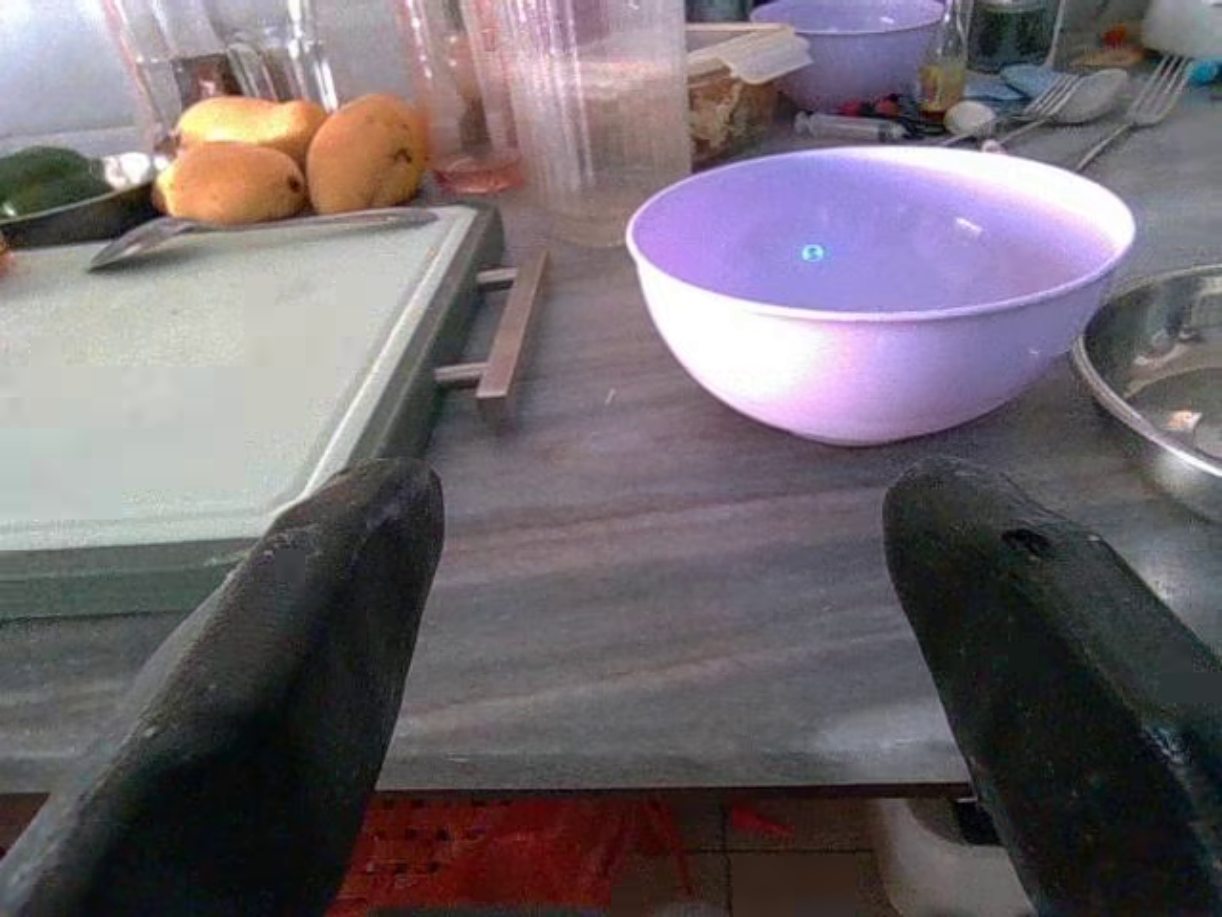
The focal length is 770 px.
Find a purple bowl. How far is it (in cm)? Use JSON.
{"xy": [879, 285], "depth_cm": 26.2}
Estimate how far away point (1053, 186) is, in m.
0.232
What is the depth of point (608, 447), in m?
0.247
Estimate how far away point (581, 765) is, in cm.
16.3
